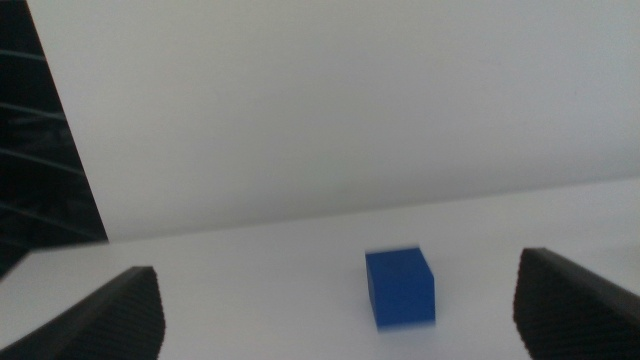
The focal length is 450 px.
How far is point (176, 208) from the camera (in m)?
0.630
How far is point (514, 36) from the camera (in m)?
0.569
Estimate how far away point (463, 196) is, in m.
0.651
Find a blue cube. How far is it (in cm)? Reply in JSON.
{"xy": [398, 271], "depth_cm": 38.1}
